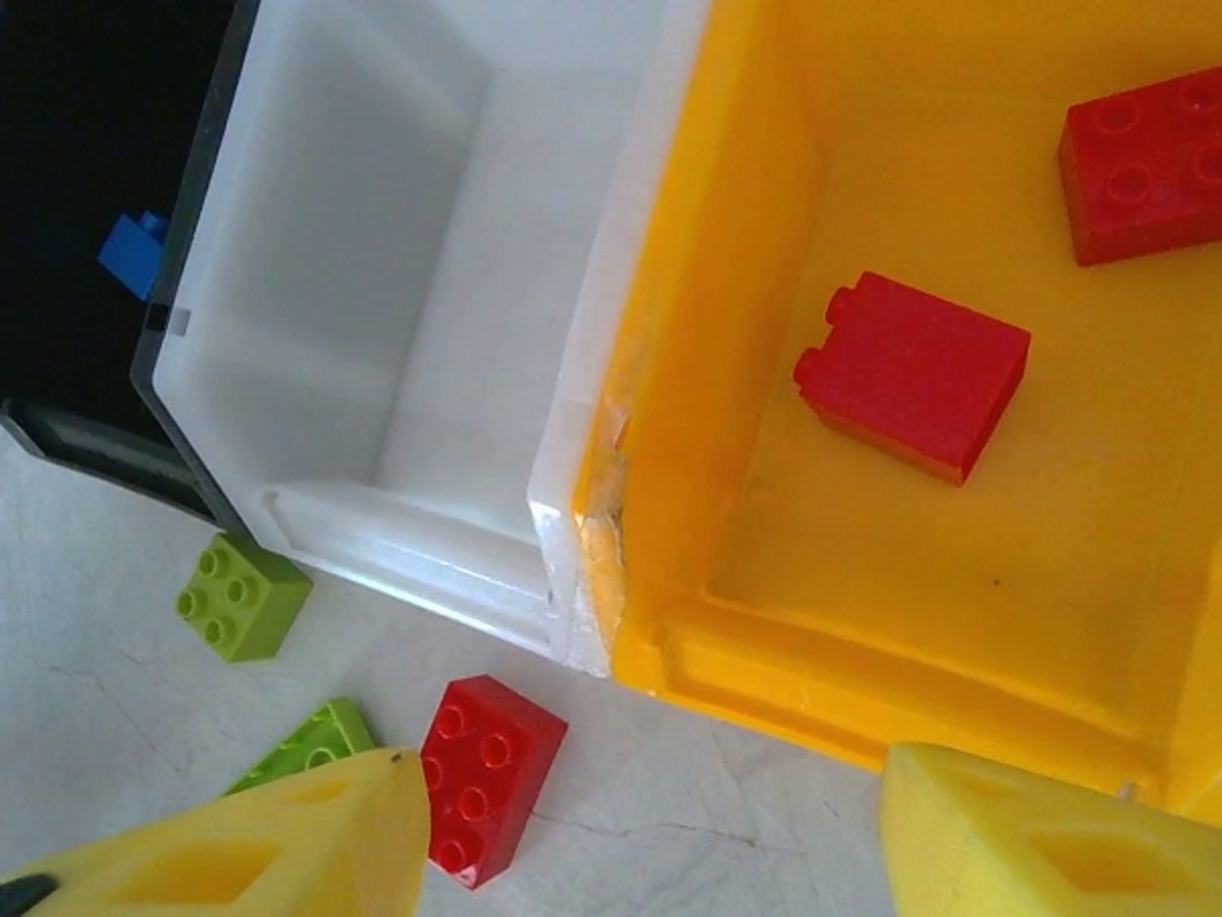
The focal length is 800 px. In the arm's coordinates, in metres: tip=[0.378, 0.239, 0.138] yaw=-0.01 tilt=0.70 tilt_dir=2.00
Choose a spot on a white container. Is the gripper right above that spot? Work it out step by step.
White container: at (411, 211)
Spot straight below the gripper: (783, 710)
Error right in the picture ~ -0.104 m
Error up in the picture ~ 0.139 m
Picture right, in the arm's axes = (cos(yaw), sin(yaw)) = (cos(-0.01), sin(-0.01)) = (1.000, -0.010)
Picture up, in the arm's axes = (-sin(yaw), cos(yaw)) = (0.010, 1.000)
Move = error right * picture right + error up * picture up = -0.104 * (1.000, -0.010) + 0.139 * (0.010, 1.000) = (-0.103, 0.140) m
Target = tip + move = (0.378, 0.239) + (-0.103, 0.140) = (0.275, 0.379) m
Length of the move = sqrt((-0.103)**2 + 0.140**2) = 0.174 m
Lined up (within 0.02 m)? 0.174 >= 0.02, so no
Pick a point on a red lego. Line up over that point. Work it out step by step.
Red lego: at (1158, 160)
Spot straight below the gripper: (783, 710)
Error right in the picture ~ 0.084 m
Error up in the picture ~ 0.116 m
Picture right, in the arm's axes = (cos(yaw), sin(yaw)) = (cos(-0.01), sin(-0.01)) = (1.000, -0.010)
Picture up, in the arm's axes = (-sin(yaw), cos(yaw)) = (0.010, 1.000)
Move = error right * picture right + error up * picture up = 0.084 * (1.000, -0.010) + 0.116 * (0.010, 1.000) = (0.085, 0.115) m
Target = tip + move = (0.378, 0.239) + (0.085, 0.115) = (0.463, 0.354) m
Length of the move = sqrt(0.085**2 + 0.115**2) = 0.143 m
Lined up before moving (within 0.02 m)? 0.143 >= 0.02, so no
